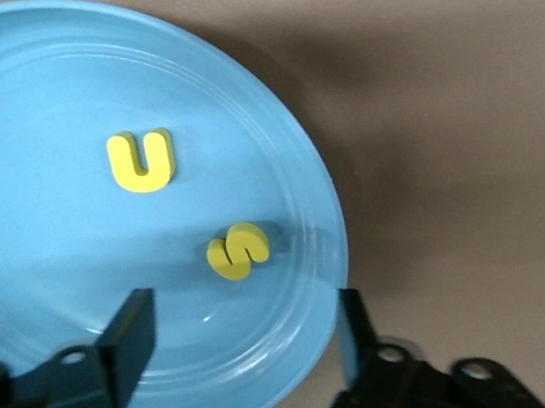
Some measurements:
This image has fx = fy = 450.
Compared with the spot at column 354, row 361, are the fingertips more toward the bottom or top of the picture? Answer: top
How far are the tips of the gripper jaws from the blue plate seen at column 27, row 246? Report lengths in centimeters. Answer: 10
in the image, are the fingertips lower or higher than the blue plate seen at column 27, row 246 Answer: lower
